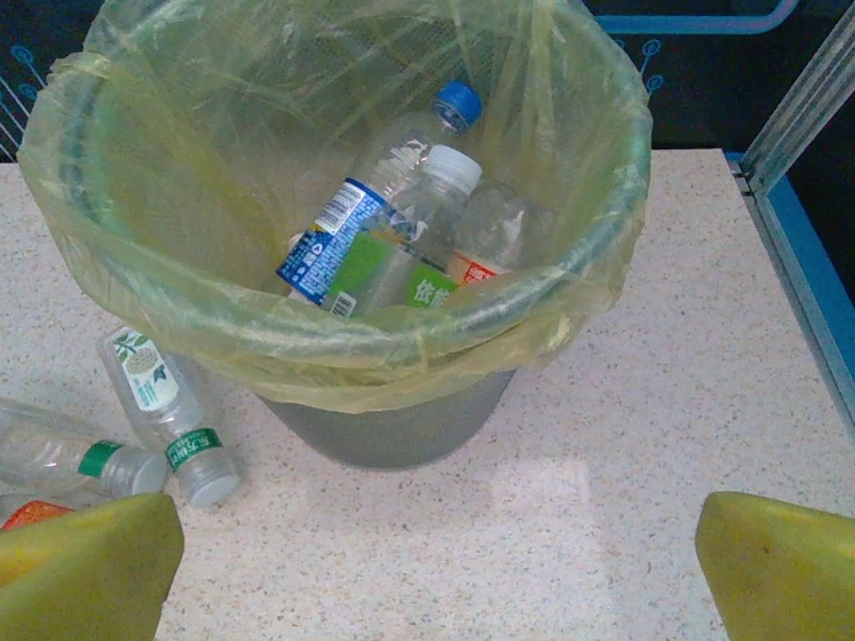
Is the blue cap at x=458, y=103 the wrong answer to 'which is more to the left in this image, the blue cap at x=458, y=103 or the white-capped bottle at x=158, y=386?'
yes
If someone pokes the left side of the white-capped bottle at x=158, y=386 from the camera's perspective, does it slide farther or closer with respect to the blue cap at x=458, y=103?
closer
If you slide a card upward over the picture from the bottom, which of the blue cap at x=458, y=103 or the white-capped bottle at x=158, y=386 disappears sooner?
the white-capped bottle
